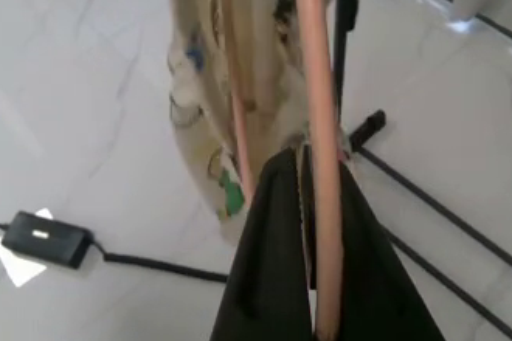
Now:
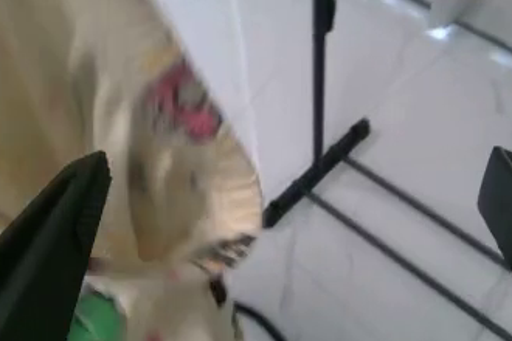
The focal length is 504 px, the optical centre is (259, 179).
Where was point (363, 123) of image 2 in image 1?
[379, 115]
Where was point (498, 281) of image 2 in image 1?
[501, 275]
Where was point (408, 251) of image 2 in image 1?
[417, 242]
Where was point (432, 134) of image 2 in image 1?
[446, 128]
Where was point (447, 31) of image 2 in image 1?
[468, 25]
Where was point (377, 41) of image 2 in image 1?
[398, 32]
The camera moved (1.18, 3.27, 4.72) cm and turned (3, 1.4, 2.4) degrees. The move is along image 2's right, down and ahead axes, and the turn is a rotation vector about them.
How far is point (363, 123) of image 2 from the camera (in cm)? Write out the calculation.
In image 1: (379, 115)
Lens distortion: small
Without the rotation = (379, 115) rotated by (-3, -1.4, -2.4) degrees = (363, 137)
Shift in y = 137 - 123 = 14 px
Pixels from centre = 137 - 179 = -42 px
Depth = (focal length · move down - pixels from centre · move ahead) / shift = (504 · 3.27 - (-42) · 4.72) / 14 = (1648.08 - (-198.24)) / 14 = 1846.32 / 14 = 131.9 cm
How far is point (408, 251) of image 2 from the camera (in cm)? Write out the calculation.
In image 1: (417, 242)
Lens distortion: small
Without the rotation = (417, 242) rotated by (-3, -1.4, -2.4) degrees = (408, 262)
Shift in y = 262 - 251 = 11 px
Pixels from centre = 262 - 179 = 83 px
Depth = (focal length · move down - pixels from centre · move ahead) / shift = (504 · 3.27 - 83 · 4.72) / 11 = (1648.08 - 391.76) / 11 = 1256.32 / 11 = 114.2 cm
